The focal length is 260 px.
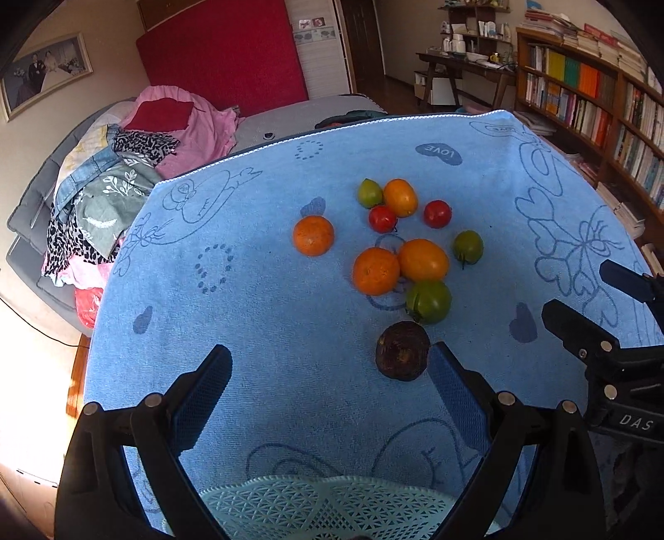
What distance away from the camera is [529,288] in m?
0.187

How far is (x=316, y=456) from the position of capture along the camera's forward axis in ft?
0.475

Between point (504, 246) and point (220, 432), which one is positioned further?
point (504, 246)

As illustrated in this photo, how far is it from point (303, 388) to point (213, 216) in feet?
0.814

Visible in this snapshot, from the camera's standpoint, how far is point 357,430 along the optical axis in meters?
0.153

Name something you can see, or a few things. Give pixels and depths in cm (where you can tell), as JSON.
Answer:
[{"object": "pale green lattice basket", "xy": [328, 509]}, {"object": "blue towel", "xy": [257, 315], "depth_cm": 21.5}, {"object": "dark brown fruit", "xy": [401, 352], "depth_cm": 16.1}]

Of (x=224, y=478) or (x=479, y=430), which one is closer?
(x=479, y=430)

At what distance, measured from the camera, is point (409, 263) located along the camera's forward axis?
0.649 ft

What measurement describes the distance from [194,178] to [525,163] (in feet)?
1.862

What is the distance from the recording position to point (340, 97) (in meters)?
1.764

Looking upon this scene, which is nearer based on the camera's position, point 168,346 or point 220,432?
point 220,432

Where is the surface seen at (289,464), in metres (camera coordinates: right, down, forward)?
(-0.028, 0.133, 0.142)

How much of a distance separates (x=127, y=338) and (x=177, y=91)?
6.808ft

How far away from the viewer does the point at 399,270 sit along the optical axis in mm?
202

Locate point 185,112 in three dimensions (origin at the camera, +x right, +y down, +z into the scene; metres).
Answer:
(-0.959, -1.076, 1.246)

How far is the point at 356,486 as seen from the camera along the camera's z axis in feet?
0.321

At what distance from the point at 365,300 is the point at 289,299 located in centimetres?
6.5

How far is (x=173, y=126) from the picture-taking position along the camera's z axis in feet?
3.785
